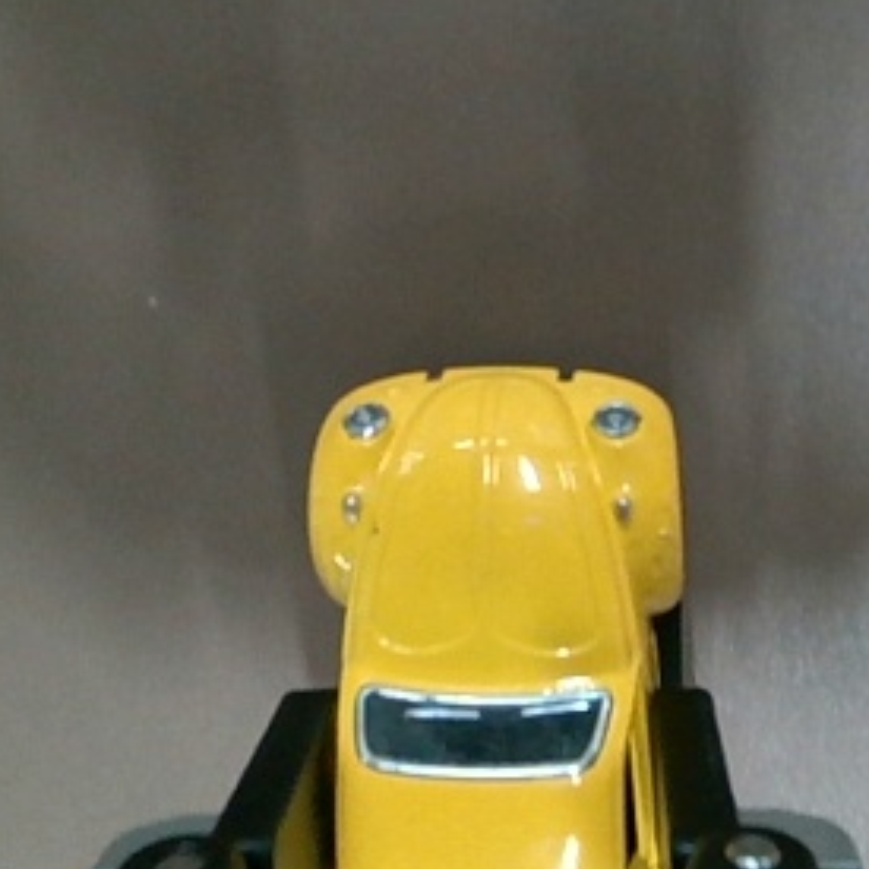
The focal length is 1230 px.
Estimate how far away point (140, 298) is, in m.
0.17
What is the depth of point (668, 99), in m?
0.16
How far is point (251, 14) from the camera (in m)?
0.16
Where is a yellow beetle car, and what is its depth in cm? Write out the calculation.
Location: (497, 516)
Edges: (339, 711), (646, 711)
Apparent span = 646 - 339 = 307 px
Real span: about 3.4 cm
Distance from the camera = focal length * real span / apparent span = 1230 * 3.4 / 307 = 13.6 cm
